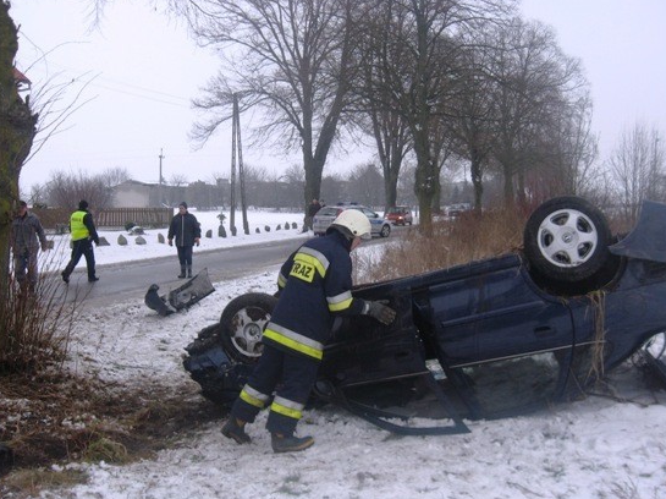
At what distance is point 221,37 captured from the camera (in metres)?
30.7

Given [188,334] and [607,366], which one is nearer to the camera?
[607,366]

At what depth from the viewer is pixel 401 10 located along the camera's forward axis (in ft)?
62.1

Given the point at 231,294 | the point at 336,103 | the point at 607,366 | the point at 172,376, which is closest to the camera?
the point at 607,366

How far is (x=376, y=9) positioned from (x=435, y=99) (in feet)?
10.6

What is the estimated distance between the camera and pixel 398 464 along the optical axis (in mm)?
3870

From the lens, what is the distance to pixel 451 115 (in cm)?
2013

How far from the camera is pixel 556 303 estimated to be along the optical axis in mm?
4262

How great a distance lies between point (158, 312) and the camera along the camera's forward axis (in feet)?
28.2

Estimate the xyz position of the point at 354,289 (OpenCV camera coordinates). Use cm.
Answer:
(16, 30, 477)

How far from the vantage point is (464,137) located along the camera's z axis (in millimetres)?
24870

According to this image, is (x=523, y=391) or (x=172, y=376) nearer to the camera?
(x=523, y=391)

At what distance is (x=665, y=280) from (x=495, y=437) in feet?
4.85

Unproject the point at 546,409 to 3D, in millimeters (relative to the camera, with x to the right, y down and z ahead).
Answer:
(1462, 1091, 4395)

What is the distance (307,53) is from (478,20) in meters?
14.4

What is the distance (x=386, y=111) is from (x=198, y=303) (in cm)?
1320

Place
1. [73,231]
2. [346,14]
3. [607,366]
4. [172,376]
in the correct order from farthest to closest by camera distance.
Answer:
[346,14]
[73,231]
[172,376]
[607,366]

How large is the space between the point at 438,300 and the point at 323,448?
127cm

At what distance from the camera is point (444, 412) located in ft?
14.9

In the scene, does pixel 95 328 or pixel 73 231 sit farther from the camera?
pixel 73 231

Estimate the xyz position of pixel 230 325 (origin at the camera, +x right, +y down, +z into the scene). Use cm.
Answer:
(-84, 62, 518)

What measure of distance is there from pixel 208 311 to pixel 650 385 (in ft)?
18.9

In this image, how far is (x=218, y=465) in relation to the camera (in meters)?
4.03
